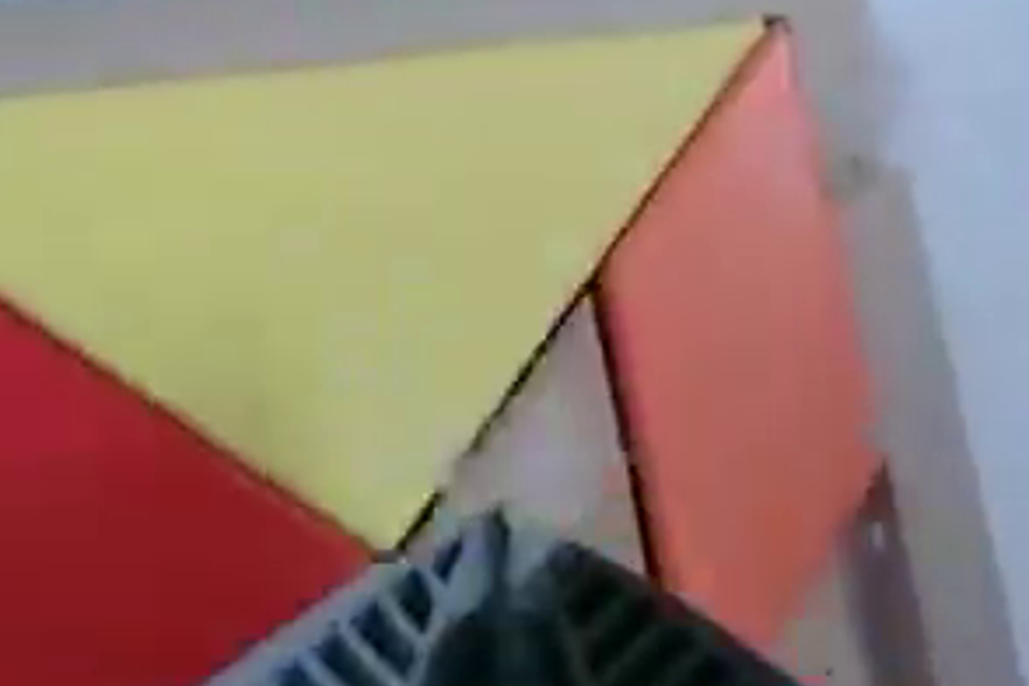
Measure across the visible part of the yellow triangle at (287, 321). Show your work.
True span: about 4.0 cm
Edges: (261, 73), (307, 501)
Apparent span = sqrt((307 - 261)^2 + (501 - 73)^2) = 430 px
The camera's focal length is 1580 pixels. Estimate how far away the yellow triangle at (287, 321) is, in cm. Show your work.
Depth = focal length * true span / apparent span = 1580 * 4.0 / 430 = 14.7 cm
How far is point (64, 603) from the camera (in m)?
0.14
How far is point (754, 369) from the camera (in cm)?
15.2
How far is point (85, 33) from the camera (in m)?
0.15
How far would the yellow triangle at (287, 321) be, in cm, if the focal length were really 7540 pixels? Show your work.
Depth = focal length * true span / apparent span = 7540 * 4.0 / 430 = 70.1 cm
